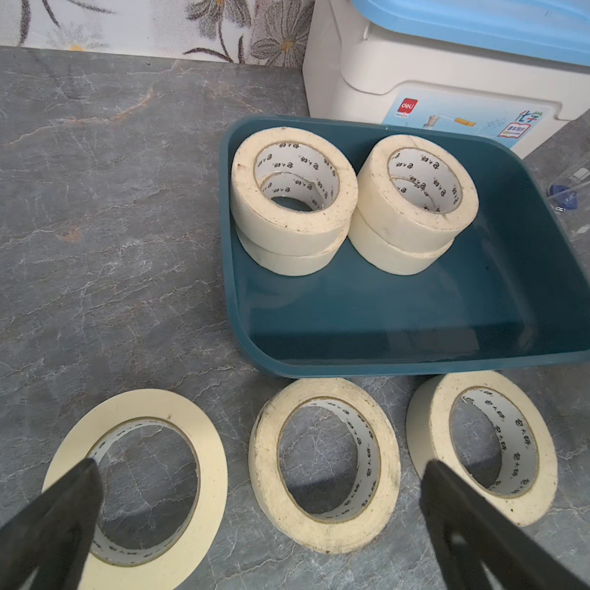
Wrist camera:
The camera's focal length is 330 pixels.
Input: Taking rightward in the camera view as positive, is the sideways position of the roll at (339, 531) minus that of the gripper positive or negative?
Output: positive
Input: Which way should the camera turn, left or right, for the dark teal storage box at (503, 306) to leave the frame before whatever is at the centre of the current view does?
Output: left
Input: Drag the dark teal storage box at (503, 306) horizontally toward the nearest side edge of the frame. Which of its sides is at the front, left or right?
Output: right
Input: If a conveyor moved the roll sideways until it reached the gripper, would it carry the roll left or right in the camera image?
Output: left
